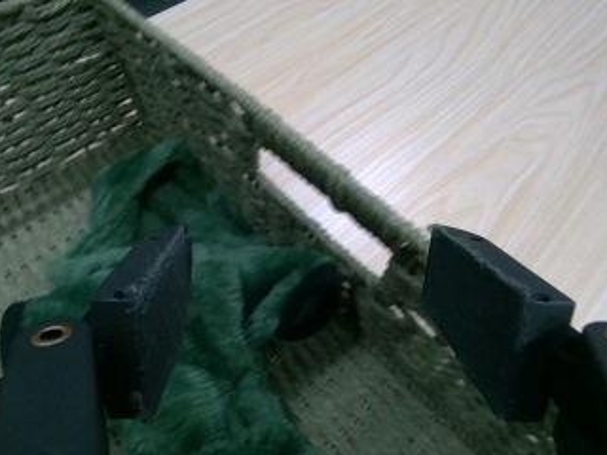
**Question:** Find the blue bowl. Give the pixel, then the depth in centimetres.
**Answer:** No blue bowl visible

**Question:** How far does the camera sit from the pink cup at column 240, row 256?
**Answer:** Pink cup not found

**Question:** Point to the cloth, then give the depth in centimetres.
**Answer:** column 232, row 285, 17.3 cm

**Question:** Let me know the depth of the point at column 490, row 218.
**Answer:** 29.6 cm

